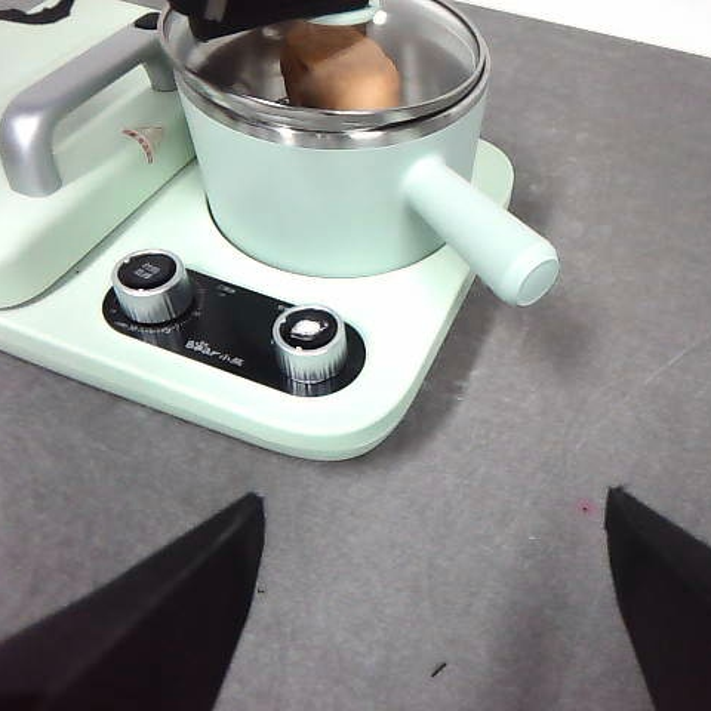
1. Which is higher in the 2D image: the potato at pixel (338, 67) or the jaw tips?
The potato at pixel (338, 67)
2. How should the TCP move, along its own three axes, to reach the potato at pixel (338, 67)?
Left 48 mm, then up 84 mm, then forward 263 mm
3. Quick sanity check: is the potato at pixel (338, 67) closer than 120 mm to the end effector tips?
No
